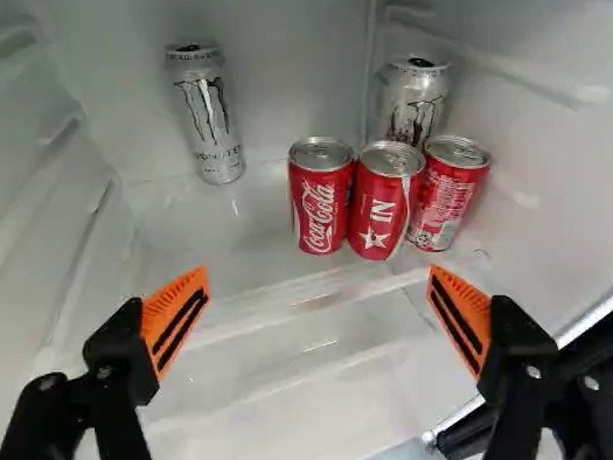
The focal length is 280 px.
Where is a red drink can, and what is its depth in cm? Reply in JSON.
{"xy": [459, 160], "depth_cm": 22.7}
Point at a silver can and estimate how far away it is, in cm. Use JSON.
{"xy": [194, 63], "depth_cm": 27.7}
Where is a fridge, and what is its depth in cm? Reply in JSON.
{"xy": [20, 34], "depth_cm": 24.2}
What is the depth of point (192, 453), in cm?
41.5
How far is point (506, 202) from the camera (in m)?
0.25
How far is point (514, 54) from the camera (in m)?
0.21
